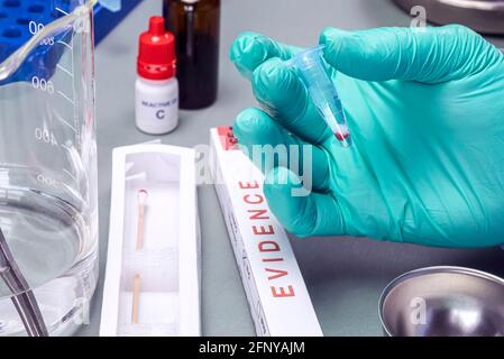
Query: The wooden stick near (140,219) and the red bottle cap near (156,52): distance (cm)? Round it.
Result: 9 cm.
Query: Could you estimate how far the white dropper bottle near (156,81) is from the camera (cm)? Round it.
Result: 59 cm.
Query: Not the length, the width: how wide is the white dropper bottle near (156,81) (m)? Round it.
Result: 0.02 m.
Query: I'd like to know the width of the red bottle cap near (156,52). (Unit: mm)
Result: 18 mm.
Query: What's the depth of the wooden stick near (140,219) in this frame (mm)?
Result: 542 mm.
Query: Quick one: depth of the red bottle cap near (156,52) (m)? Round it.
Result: 0.58 m.
